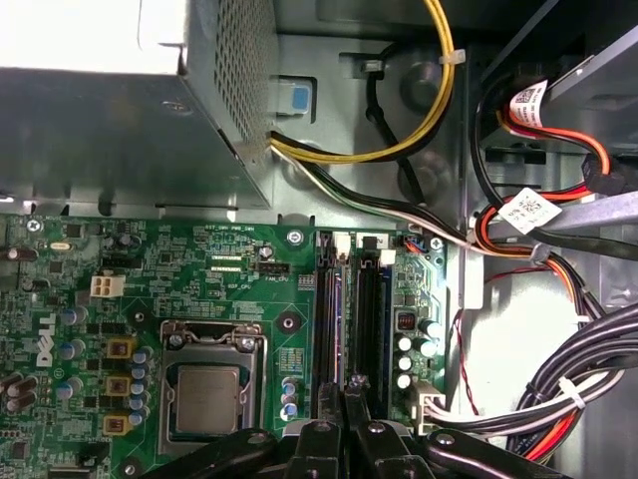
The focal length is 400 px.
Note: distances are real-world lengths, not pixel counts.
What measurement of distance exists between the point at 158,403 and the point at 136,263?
70 mm

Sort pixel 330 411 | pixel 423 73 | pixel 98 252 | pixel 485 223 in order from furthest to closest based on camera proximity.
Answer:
pixel 423 73 → pixel 98 252 → pixel 485 223 → pixel 330 411

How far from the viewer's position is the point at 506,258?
0.713 feet

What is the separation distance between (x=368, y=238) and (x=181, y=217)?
97mm

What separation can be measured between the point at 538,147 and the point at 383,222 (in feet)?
0.301

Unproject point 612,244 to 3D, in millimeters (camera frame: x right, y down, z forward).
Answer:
(106, 0, 141)

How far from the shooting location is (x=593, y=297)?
170mm

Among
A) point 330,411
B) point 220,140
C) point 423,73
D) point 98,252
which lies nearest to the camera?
point 220,140

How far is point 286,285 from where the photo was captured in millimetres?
201

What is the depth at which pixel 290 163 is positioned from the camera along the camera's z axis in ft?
0.702

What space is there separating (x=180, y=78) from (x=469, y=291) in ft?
0.605

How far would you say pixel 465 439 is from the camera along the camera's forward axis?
0.096 metres

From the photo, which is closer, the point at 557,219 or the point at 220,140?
the point at 220,140

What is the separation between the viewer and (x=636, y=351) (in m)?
0.140

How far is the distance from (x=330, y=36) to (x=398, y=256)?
13.0cm

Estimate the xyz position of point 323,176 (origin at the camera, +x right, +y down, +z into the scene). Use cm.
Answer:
(0.3, -3.4, 19.4)

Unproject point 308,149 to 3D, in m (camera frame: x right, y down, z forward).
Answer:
(-0.004, -0.045, 0.186)

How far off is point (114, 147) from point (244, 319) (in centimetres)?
11.6

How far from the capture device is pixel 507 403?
0.214 meters

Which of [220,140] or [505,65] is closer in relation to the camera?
[220,140]

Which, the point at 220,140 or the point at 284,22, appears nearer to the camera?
the point at 220,140

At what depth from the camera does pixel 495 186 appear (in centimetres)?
21.2

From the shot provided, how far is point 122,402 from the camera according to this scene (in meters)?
0.194
